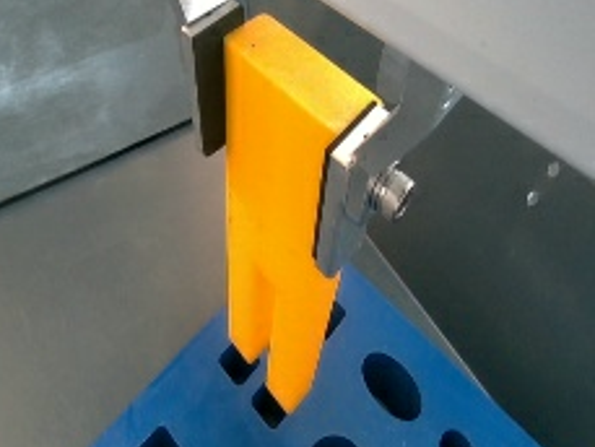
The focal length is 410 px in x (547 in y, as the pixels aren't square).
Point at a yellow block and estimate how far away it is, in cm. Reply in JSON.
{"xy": [287, 105], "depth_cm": 12.6}
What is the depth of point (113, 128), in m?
0.448
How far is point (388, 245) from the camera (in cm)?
40.2
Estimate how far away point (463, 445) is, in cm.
27.5
